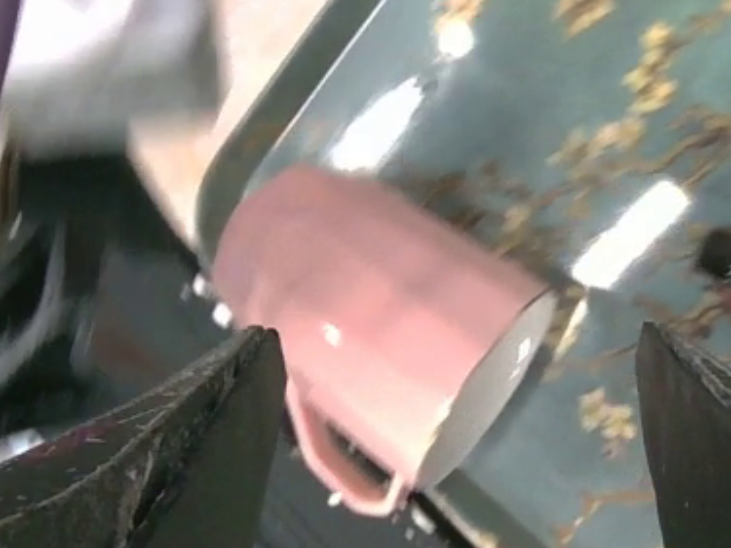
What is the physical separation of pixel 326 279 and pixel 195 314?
0.130 metres

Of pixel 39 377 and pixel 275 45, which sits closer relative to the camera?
pixel 39 377

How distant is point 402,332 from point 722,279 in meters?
0.100

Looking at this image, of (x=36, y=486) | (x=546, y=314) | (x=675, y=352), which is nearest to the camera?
(x=36, y=486)

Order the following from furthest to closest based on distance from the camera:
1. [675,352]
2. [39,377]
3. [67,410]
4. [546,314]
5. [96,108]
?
[546,314], [67,410], [39,377], [96,108], [675,352]

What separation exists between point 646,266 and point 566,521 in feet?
0.348

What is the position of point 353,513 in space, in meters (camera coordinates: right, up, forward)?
(-0.004, -0.102, 0.369)

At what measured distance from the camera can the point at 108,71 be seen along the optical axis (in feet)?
0.524

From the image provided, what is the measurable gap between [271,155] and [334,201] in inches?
3.59

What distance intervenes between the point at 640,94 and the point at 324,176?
0.418 ft

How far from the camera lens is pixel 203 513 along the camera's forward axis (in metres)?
0.111

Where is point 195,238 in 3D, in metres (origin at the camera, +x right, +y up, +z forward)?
(-0.072, 0.016, 0.379)

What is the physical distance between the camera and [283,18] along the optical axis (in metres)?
0.386

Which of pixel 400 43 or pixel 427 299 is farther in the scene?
pixel 400 43

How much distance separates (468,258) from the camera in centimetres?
28.5

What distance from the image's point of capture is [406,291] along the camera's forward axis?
0.277 m

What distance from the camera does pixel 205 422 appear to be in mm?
111

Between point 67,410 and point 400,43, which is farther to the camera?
point 400,43

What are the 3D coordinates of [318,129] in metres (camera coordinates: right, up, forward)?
(-0.019, 0.064, 0.374)

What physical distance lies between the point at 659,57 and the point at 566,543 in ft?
0.641

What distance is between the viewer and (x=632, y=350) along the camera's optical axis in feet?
1.051

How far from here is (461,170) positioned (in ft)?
1.142

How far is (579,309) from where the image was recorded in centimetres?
32.8
